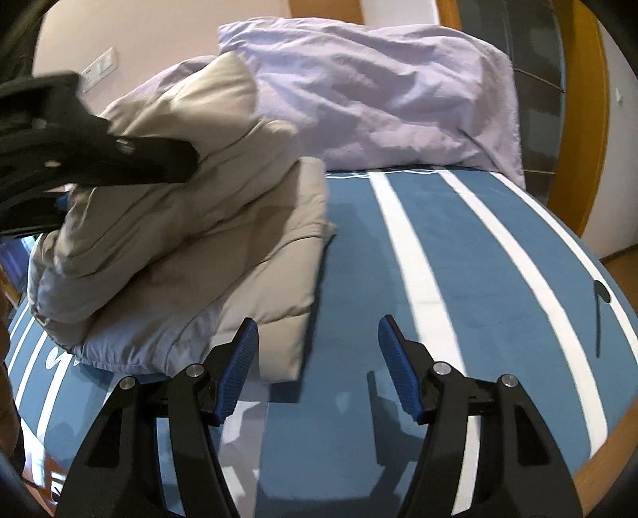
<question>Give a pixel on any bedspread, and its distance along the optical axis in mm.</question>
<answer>column 479, row 255, 212 millimetres</answer>
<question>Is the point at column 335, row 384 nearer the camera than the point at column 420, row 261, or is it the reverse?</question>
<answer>the point at column 335, row 384</answer>
